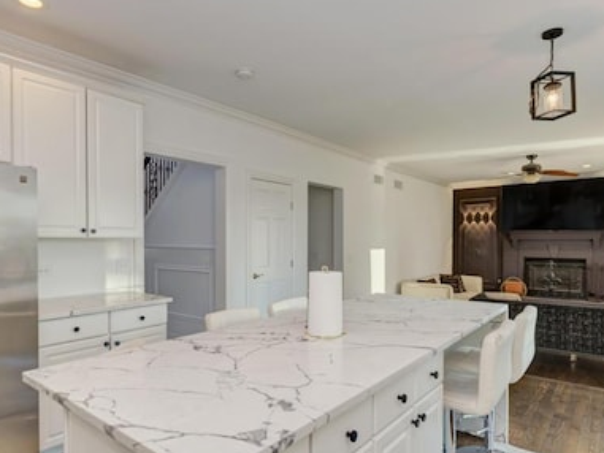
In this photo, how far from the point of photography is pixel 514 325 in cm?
231

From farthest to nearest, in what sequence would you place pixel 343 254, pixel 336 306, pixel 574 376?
pixel 343 254, pixel 574 376, pixel 336 306

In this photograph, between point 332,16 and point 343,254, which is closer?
point 332,16

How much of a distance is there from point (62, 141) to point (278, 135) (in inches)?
99.7

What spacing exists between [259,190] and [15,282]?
272cm

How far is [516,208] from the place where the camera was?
932 cm

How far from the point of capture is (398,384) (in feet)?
5.42

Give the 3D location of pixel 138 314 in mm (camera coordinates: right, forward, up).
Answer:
(-1140, 2988, -613)

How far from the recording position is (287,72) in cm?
339

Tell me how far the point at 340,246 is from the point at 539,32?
374cm

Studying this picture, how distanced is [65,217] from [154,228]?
2511 mm

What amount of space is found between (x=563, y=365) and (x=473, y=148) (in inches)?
114

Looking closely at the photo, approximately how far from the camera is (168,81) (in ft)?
11.5

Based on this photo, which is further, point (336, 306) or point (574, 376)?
point (574, 376)

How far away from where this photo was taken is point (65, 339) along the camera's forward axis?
2596 millimetres

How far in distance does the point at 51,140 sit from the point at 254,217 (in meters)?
2.21

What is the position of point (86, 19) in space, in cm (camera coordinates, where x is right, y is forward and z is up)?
(-124, 251, 118)

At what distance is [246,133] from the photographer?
178 inches

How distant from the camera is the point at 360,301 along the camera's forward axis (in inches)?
121

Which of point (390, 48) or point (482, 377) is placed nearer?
point (482, 377)

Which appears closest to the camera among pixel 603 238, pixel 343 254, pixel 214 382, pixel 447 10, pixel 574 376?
pixel 214 382

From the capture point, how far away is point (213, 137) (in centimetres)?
414

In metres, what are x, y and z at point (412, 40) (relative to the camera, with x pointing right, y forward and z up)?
(0.68, 2.90, 1.16)
